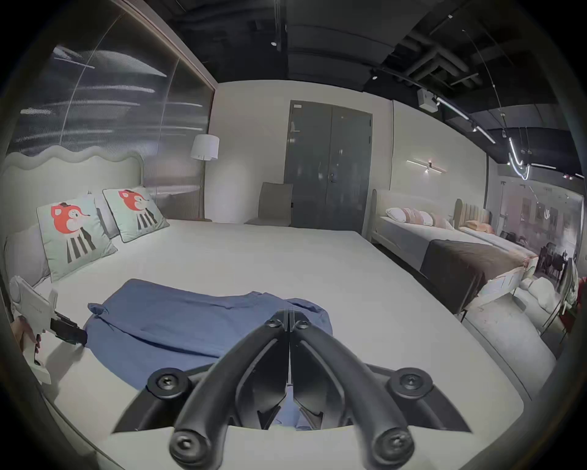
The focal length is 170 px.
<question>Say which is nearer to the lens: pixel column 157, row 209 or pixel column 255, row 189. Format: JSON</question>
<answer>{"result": "pixel column 157, row 209"}</answer>
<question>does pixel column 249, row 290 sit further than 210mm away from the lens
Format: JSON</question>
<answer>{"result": true}</answer>
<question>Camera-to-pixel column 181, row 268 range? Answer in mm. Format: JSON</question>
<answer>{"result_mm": 555}</answer>
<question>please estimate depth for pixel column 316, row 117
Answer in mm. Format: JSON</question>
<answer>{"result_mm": 2428}</answer>
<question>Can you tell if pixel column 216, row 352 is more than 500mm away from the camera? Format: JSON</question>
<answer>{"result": false}</answer>
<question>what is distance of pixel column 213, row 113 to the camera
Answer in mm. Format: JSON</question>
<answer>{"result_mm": 2339}</answer>
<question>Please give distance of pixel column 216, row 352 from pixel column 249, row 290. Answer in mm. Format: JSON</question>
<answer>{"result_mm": 236}</answer>
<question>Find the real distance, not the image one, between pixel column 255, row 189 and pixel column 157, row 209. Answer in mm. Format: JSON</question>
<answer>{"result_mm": 1849}</answer>
